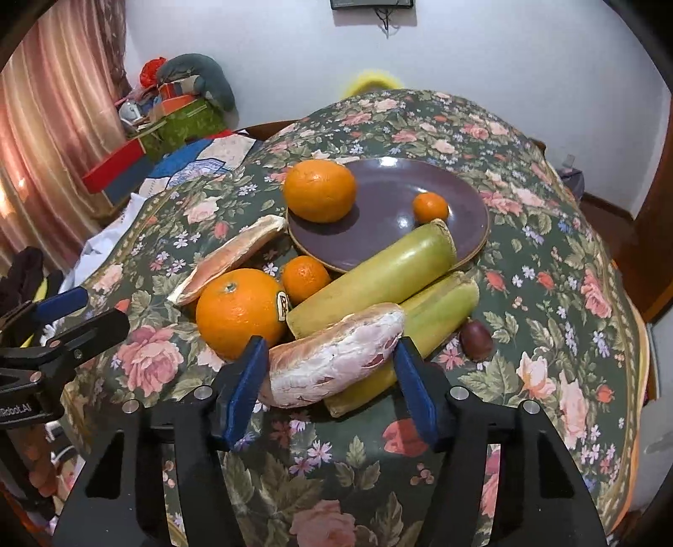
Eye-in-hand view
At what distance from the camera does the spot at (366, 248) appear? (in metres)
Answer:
0.220
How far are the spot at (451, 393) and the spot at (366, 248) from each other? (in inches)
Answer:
6.4
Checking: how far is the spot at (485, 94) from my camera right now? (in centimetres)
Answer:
93.0
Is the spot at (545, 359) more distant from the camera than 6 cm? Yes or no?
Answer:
Yes
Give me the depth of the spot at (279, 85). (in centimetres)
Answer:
119.4
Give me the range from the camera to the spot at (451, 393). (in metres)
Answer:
0.070
